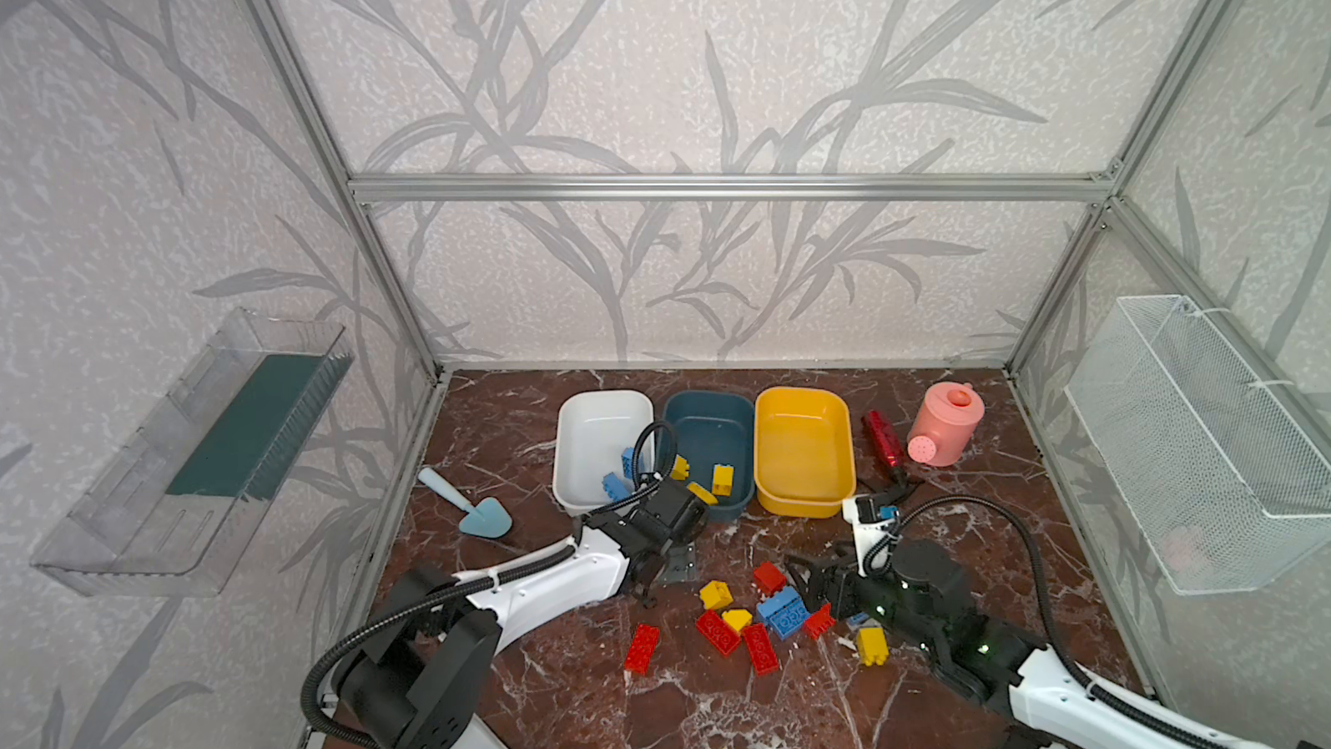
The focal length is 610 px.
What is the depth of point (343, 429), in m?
0.99
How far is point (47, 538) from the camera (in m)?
0.54
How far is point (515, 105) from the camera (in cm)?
88.8
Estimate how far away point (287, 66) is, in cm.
80.7
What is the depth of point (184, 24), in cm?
68.2
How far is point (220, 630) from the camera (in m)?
0.74
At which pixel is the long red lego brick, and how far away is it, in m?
(644, 646), 0.862 m
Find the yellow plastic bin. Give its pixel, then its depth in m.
(804, 450), 1.087 m
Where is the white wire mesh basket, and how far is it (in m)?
(1241, 513), 0.621 m
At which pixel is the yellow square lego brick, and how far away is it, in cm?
(716, 595), 90.6 cm
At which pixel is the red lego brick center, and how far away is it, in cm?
(723, 636), 87.5 cm
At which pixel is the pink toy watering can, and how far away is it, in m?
(950, 412), 1.005 m
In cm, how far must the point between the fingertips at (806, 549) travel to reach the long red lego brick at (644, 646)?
26.9
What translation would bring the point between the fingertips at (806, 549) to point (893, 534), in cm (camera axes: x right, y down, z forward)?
7.8, -4.1, -11.4
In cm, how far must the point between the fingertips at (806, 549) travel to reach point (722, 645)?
18.8
